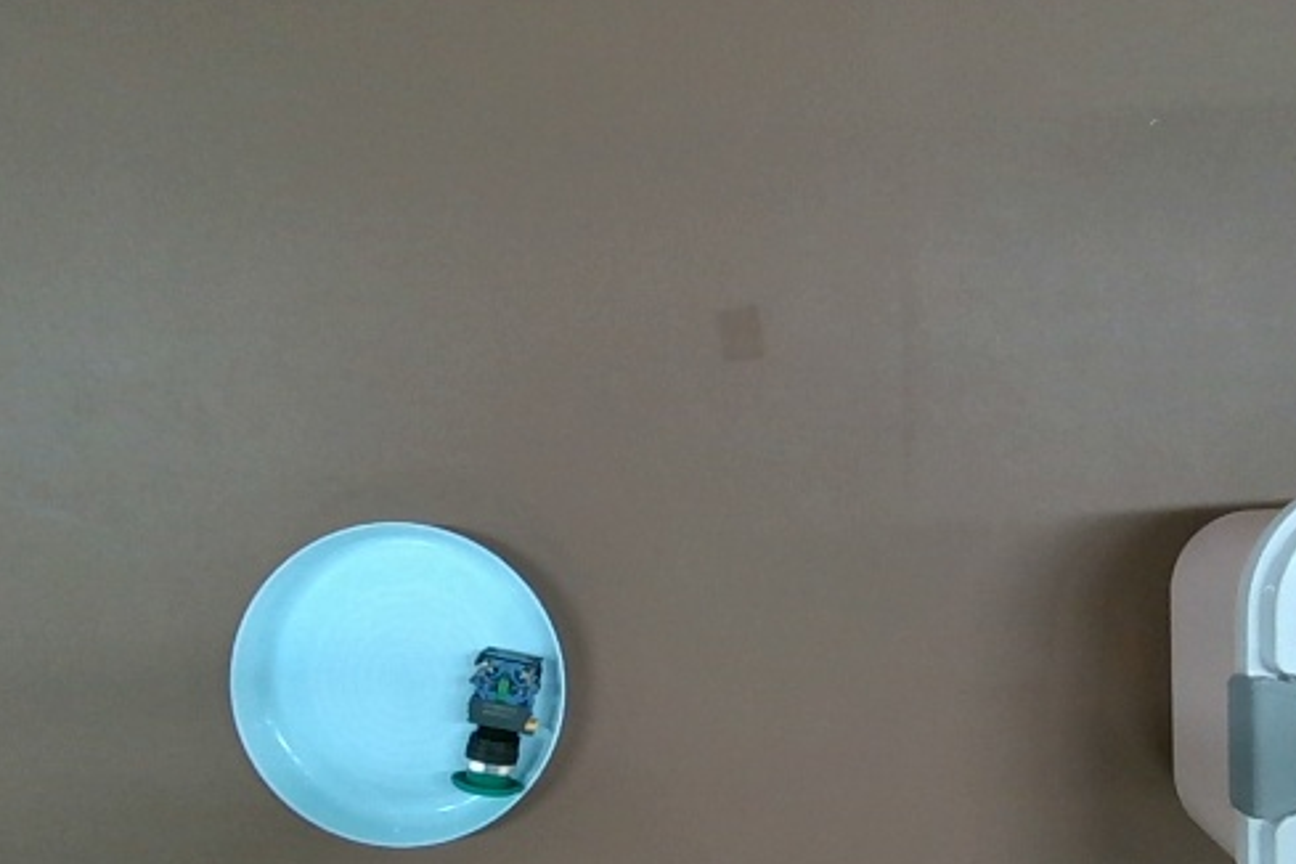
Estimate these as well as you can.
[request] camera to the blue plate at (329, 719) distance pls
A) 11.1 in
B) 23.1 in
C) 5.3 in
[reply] B
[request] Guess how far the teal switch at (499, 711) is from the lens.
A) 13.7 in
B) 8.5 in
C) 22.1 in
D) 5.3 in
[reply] C
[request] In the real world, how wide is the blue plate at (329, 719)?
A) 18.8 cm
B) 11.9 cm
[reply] A
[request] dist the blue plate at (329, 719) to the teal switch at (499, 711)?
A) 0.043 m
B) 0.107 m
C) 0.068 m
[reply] B
